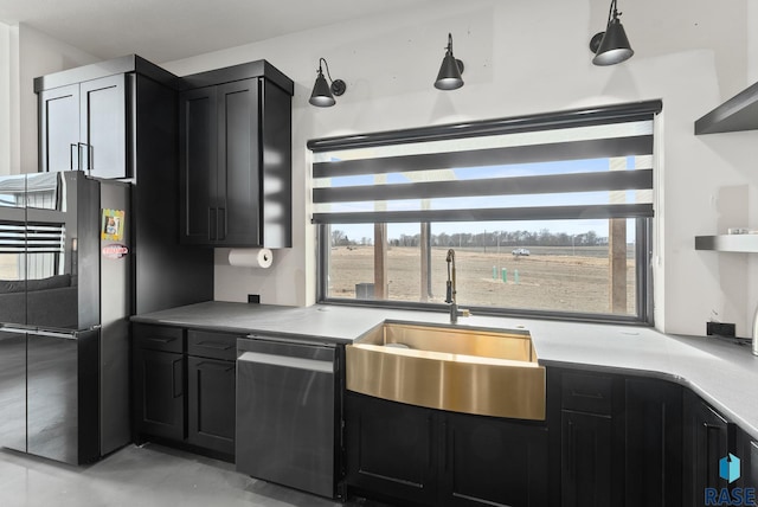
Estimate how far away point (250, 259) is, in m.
2.77
